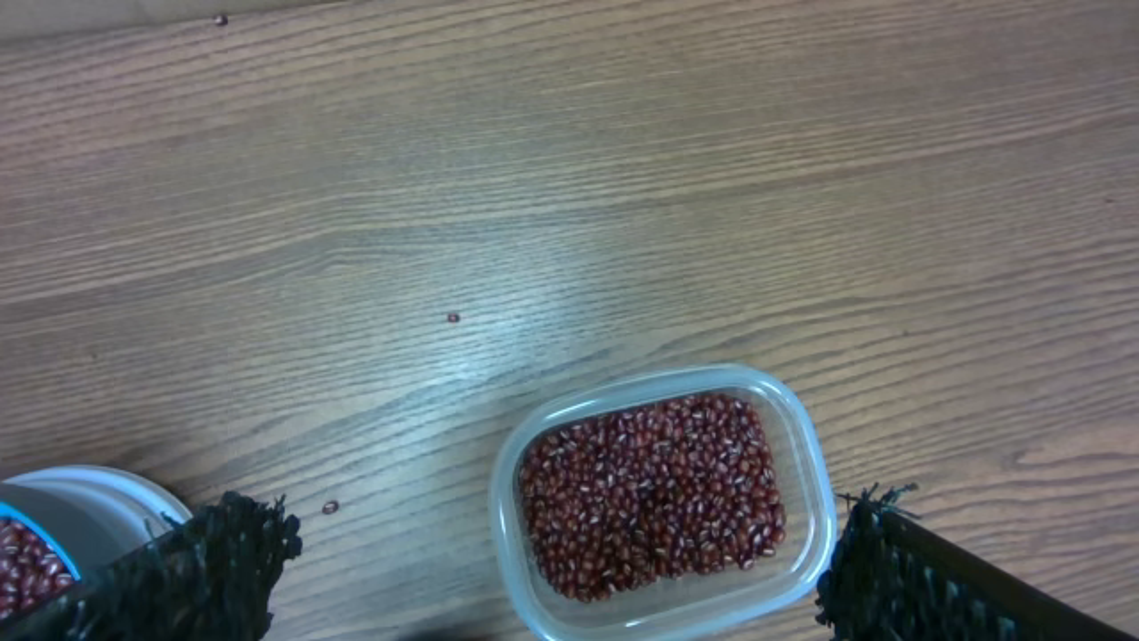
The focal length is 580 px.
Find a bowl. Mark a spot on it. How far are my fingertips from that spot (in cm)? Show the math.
Where the fingertips would meet: at (563, 529), depth ≈ 9.5 cm
Bowl: at (682, 608), depth ≈ 27.3 cm
Forward = object depth - fingertip depth = 27.3 - 9.5 = 17.8 cm
Right of the fingertips ≈ 5.6 cm
Down from the fingertips ≈ 10.3 cm
Distance = √(forward² + right² + down²) = √(17.8² + 5.6² + 10.3²) = 21.3 cm
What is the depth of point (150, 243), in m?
0.332
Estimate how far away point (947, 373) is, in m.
0.364
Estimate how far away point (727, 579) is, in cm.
28.9
